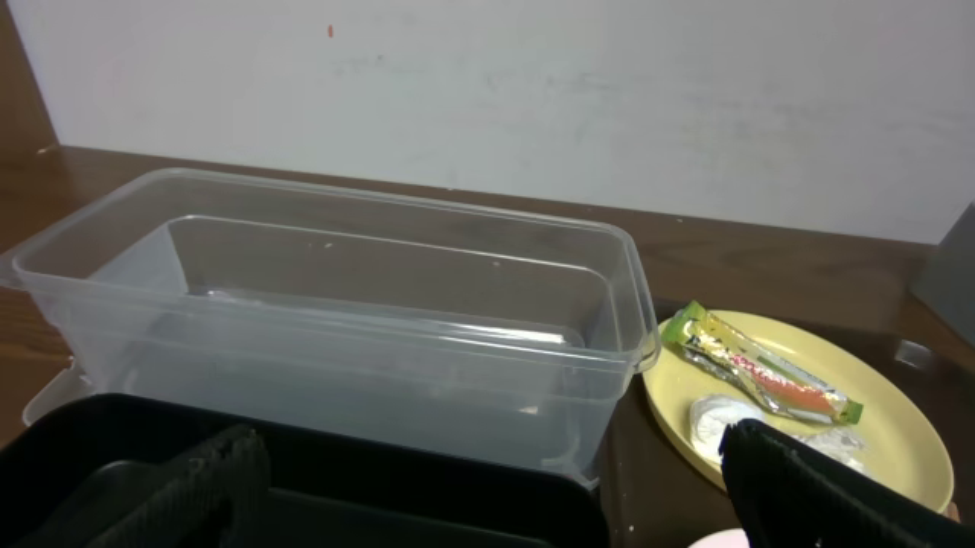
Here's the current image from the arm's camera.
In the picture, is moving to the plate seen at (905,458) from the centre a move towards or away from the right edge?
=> Towards.
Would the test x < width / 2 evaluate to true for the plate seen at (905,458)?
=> No.
